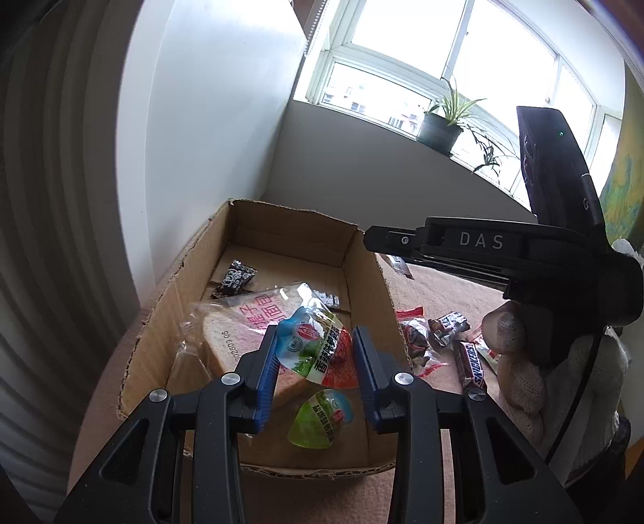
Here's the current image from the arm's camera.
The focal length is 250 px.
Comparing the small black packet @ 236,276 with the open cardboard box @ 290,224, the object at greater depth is the open cardboard box.
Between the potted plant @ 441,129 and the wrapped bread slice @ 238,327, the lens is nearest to the wrapped bread slice.
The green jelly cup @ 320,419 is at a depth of 13.7 centimetres.
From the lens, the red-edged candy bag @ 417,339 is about 22.5 centimetres away.
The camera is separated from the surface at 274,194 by 79.4 centimetres.
